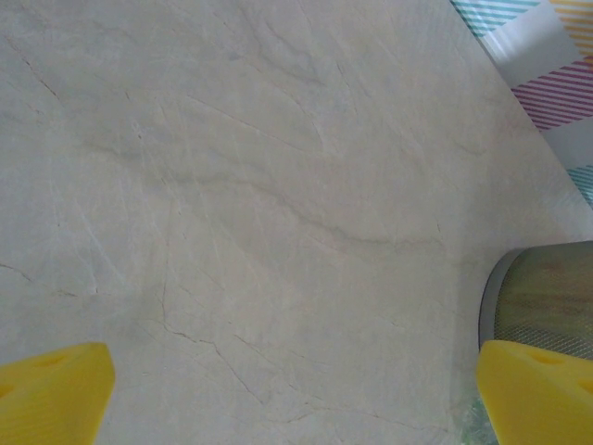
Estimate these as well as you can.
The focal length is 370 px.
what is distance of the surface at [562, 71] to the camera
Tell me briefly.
17.7 inches.
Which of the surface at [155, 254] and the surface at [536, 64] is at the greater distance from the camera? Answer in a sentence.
The surface at [536, 64] is the more distant one.
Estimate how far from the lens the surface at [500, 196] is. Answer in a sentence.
The depth is 17.6 inches.
